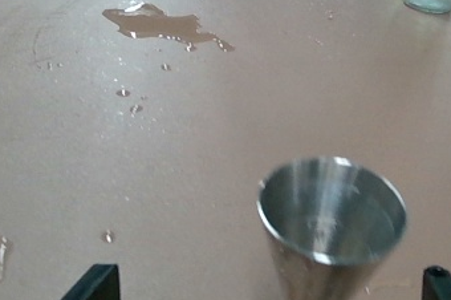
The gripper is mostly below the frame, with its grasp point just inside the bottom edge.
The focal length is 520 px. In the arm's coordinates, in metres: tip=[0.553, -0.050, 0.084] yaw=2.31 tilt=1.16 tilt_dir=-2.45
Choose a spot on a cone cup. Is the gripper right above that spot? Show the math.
Cone cup: pixel (330, 234)
Spot straight below the gripper: (271, 294)
Offset right in the picture ≈ 0.019 m
Offset up in the picture ≈ 0.021 m
Picture right, in the arm's axes = (cos(yaw), sin(yaw)) = (cos(2.31), sin(2.31)) = (-0.674, 0.739)
Picture up, in the arm's axes = (-sin(yaw), cos(yaw)) = (-0.739, -0.674)
Move = offset right * picture right + offset up * picture up = 0.019 * (-0.674, 0.739) + 0.021 * (-0.739, -0.674) = (-0.028, 0.000) m
Target = tip + move = (0.553, -0.050) + (-0.028, 0.000) = (0.525, -0.050) m
Length of the move = sqrt((-0.028)^2 + 0.000^2) = 0.028 m
Lined up (within 0.02 m)? 0.028 >= 0.02, so no
